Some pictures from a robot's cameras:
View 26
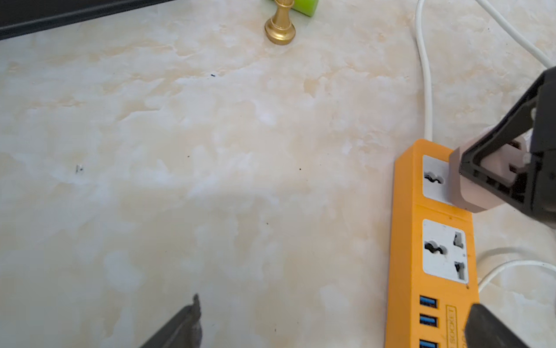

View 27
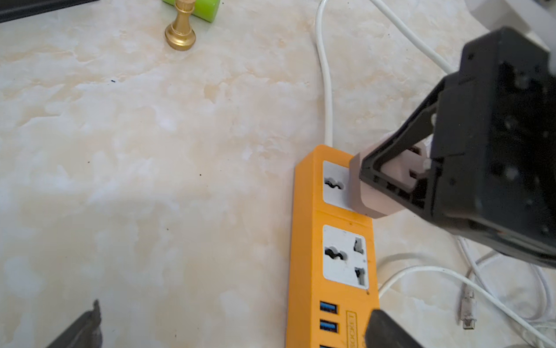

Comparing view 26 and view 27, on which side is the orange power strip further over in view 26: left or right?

right

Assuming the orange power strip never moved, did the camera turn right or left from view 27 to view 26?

left

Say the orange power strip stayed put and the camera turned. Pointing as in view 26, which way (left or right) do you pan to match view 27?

right

